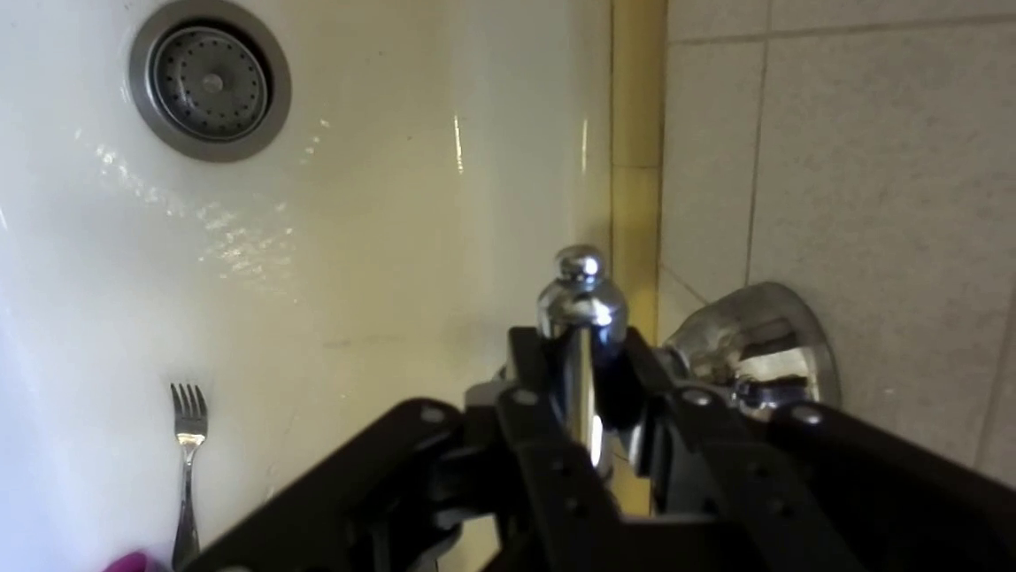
| closer to camera (the round steel strainer located at x=207, y=72 vs the handle located at x=188, y=528) | The round steel strainer |
| object width the round steel strainer located at x=207, y=72 | 8.0 cm |
